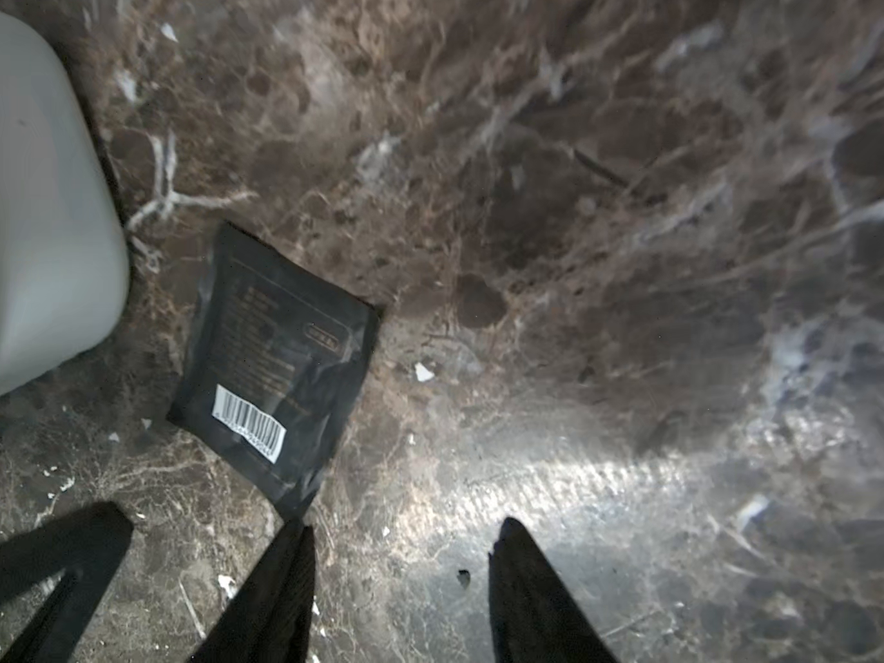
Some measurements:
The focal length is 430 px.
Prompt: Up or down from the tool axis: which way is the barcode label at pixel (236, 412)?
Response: Down

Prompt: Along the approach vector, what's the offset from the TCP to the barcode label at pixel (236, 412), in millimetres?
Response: 77 millimetres

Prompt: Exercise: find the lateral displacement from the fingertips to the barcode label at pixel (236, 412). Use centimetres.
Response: Left 6.7 centimetres

